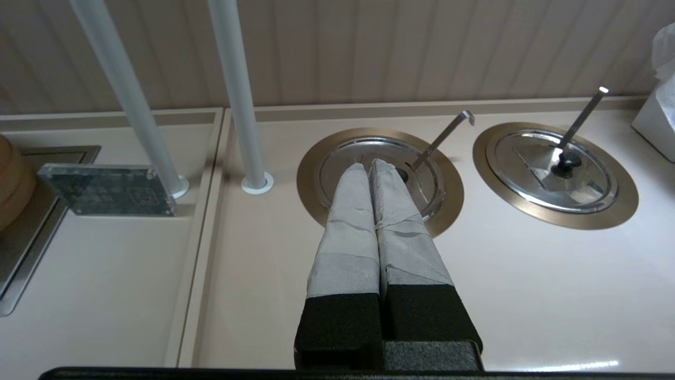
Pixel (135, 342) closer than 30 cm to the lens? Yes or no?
no
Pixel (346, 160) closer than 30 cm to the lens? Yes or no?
no
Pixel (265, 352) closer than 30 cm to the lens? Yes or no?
no
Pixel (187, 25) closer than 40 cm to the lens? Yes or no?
no
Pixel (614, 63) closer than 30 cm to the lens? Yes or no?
no
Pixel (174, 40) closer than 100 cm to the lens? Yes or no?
yes
